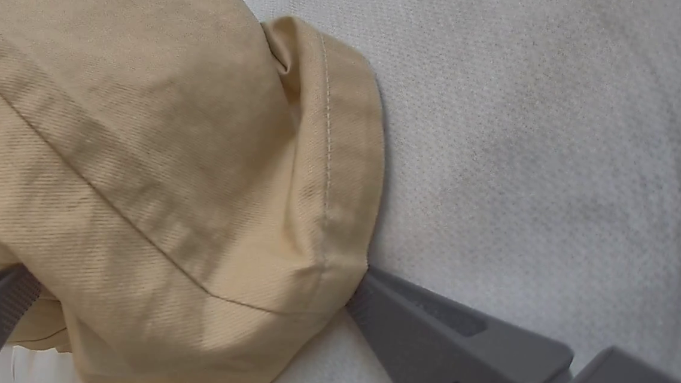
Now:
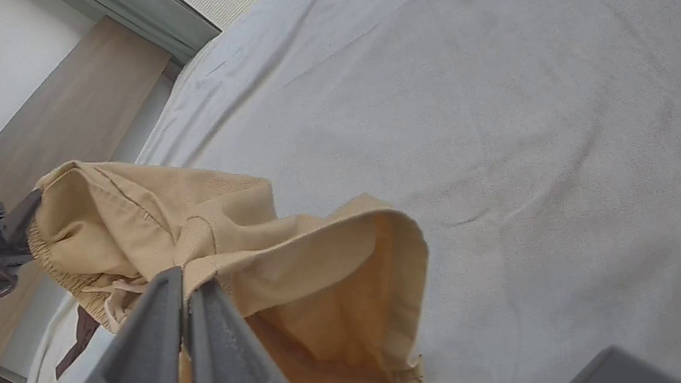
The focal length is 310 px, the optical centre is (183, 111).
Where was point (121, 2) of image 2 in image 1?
out of view
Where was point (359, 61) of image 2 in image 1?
out of view
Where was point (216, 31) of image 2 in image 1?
out of view
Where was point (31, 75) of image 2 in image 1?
out of view
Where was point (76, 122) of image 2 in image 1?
hidden
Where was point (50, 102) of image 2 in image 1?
out of view
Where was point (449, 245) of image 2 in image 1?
out of view
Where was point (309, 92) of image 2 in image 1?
out of view
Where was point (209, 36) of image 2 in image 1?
out of view
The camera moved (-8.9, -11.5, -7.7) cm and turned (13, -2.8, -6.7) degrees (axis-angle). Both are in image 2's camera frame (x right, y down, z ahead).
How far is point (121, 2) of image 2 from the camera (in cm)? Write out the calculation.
Same point in image 1: out of view, so can't triangulate
Depth ≈ 132.5 cm
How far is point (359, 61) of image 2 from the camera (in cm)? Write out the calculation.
Same point in image 1: out of view, so can't triangulate
Depth ≈ 38.2 cm
